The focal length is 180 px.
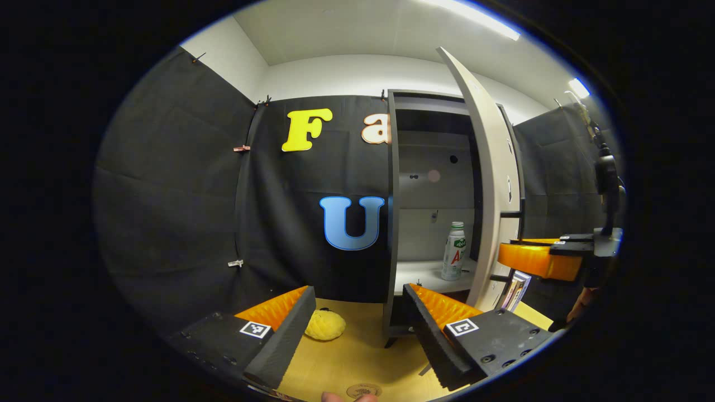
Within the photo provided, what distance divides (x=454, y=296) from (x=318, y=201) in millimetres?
751

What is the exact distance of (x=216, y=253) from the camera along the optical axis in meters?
0.648

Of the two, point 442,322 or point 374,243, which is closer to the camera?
point 442,322

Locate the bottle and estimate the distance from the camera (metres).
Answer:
(453, 251), 0.453 metres

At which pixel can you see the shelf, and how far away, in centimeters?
(424, 274), 51.8 centimeters

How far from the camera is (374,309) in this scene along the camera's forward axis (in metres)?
0.762

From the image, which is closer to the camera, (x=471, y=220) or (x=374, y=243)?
(x=471, y=220)

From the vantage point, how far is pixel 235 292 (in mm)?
704

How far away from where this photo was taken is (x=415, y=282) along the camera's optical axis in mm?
465

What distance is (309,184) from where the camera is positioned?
35.23 inches

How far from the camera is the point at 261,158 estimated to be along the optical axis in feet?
2.953

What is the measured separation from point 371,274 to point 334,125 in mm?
947

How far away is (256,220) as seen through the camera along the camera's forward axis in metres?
0.873

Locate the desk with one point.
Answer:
(357, 352)

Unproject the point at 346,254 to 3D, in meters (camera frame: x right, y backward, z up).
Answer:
(-0.045, -0.865, -0.295)

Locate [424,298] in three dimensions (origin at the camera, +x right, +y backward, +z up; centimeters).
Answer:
(5.2, -11.0, -8.2)

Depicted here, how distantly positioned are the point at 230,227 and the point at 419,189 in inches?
37.48

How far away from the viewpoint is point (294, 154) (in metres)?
0.909

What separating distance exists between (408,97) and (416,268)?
657 millimetres
